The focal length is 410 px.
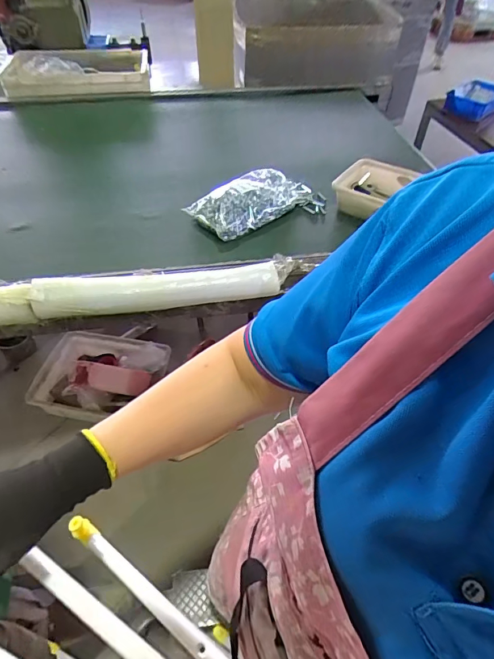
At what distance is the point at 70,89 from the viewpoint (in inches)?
64.73

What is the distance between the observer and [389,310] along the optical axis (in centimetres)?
23.0

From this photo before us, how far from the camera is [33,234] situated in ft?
3.31

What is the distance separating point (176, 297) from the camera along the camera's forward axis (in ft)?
2.77

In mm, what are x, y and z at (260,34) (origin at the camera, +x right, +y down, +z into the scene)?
(66, -1395, 1944)

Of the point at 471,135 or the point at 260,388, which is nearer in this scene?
the point at 260,388

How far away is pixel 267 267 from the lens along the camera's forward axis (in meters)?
0.88

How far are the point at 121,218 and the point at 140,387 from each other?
795 mm

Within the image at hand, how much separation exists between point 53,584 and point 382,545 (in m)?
0.31

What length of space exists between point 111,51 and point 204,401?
6.914 ft

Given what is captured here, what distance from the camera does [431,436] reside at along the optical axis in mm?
195

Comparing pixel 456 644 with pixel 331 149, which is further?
pixel 331 149

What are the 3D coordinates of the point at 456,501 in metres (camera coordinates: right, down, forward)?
(0.090, 0.074, 0.177)

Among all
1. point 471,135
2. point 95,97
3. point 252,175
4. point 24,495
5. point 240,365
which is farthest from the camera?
point 471,135

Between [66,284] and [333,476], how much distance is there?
743 millimetres

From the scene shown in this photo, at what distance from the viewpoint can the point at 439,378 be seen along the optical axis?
0.20 m

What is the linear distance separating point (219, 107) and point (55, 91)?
2.115 feet

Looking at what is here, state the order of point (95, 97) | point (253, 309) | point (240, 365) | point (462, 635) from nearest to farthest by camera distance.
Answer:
point (462, 635) < point (240, 365) < point (253, 309) < point (95, 97)

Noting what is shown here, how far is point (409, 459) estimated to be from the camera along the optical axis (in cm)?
19.6

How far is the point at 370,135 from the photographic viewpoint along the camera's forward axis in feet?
5.84

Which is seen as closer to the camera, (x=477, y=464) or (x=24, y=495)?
(x=477, y=464)

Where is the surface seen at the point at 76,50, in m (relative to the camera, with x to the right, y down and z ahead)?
(-0.737, -1.206, 1.773)

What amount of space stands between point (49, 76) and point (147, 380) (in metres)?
1.24
